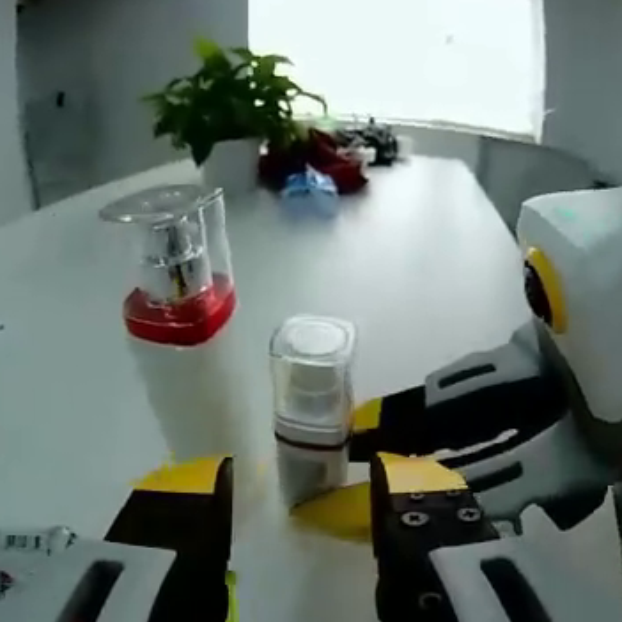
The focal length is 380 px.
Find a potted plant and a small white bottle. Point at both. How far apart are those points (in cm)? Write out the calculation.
Potted plant: pixel (224, 110), depth ≈ 67.6 cm
Small white bottle: pixel (311, 348), depth ≈ 12.1 cm
Gap in the image plane ≈ 41.6 cm
Depth gap = 67.6 - 12.1 = 55.5 cm
Distance = √(gap in the image plane² + depth gap²) = √(41.6² + 55.5²) = 69.4 cm
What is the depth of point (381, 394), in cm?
26.9
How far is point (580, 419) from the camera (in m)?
0.093
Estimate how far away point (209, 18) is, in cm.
176.1
